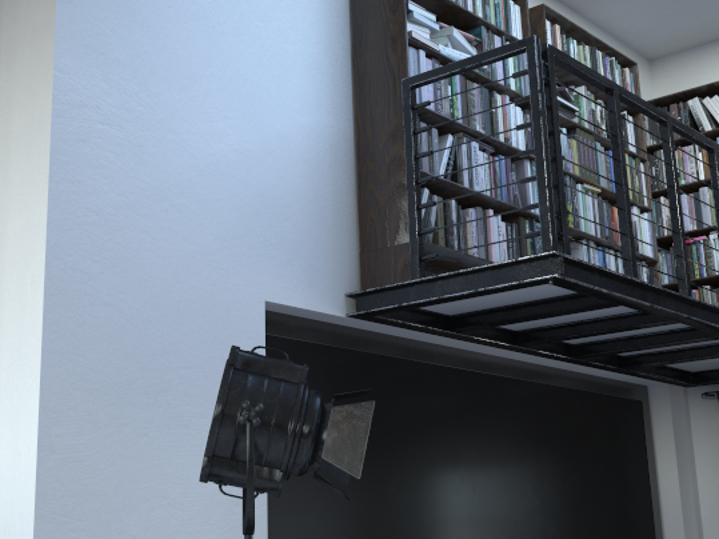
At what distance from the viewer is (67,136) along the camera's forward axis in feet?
12.2

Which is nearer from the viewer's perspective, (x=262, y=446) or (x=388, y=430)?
(x=262, y=446)

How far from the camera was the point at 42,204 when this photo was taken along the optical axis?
3.64 meters

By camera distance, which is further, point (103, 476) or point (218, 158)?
point (218, 158)

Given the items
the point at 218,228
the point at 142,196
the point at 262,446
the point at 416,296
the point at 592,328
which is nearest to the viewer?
the point at 262,446

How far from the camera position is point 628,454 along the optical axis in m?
6.62

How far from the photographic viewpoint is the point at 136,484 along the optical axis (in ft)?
12.2

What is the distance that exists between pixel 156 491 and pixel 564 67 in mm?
2209

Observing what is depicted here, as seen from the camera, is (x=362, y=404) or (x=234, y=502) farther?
(x=234, y=502)

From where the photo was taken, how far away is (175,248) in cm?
402

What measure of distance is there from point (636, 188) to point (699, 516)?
1.97m

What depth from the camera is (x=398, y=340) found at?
5117 mm

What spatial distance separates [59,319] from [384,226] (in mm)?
1571

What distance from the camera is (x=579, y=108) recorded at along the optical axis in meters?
6.04

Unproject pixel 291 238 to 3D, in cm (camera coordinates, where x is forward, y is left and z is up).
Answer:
(451, 26, 12)

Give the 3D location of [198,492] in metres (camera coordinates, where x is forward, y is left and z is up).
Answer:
(3.92, 0.53, -0.73)

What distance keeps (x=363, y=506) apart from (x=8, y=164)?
1968 mm

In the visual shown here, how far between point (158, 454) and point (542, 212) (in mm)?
1569

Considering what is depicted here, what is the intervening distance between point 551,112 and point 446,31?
0.95m

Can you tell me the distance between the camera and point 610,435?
6488mm

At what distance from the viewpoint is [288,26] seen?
4719 millimetres

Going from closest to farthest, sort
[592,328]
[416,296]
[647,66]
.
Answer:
1. [416,296]
2. [592,328]
3. [647,66]

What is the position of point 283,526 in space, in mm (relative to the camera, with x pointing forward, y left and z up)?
(4372, 279, -937)
